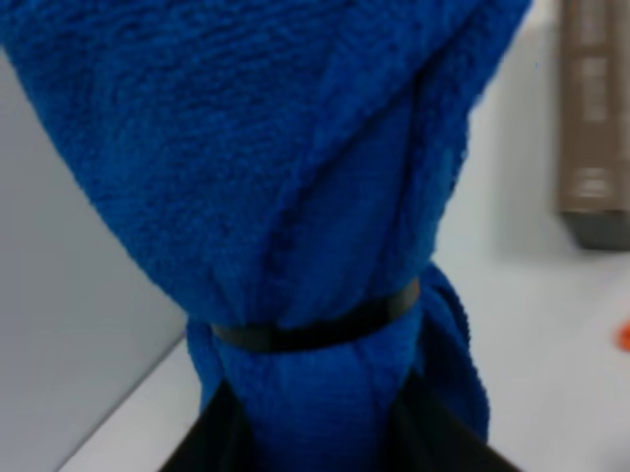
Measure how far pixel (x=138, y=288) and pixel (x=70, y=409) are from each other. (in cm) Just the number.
11.5
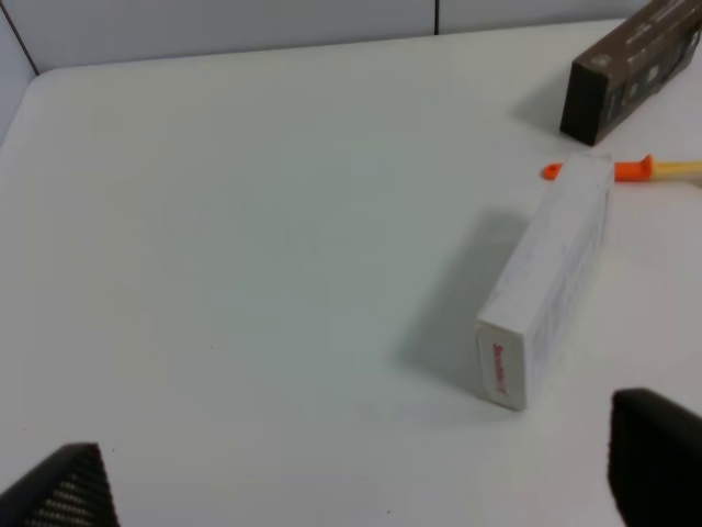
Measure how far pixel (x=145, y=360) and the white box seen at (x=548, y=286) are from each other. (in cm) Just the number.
26.7
